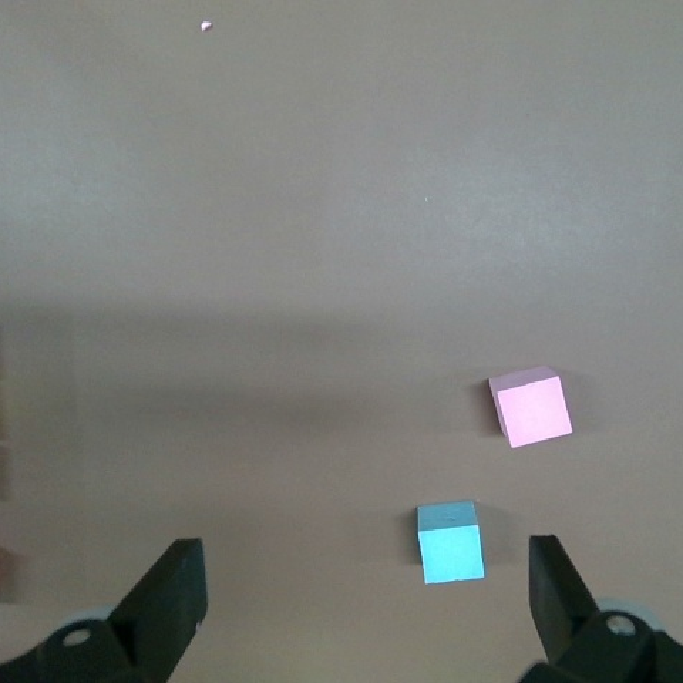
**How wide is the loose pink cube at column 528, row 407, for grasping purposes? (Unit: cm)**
approx. 6.7 centimetres

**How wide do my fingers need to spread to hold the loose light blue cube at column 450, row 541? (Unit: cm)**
approx. 6.5 centimetres

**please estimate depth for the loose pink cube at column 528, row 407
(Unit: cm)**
approx. 53.4 centimetres

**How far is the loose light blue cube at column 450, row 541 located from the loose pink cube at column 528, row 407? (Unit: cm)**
approx. 16.0 centimetres

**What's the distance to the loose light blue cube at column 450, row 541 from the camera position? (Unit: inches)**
approx. 22.1 inches

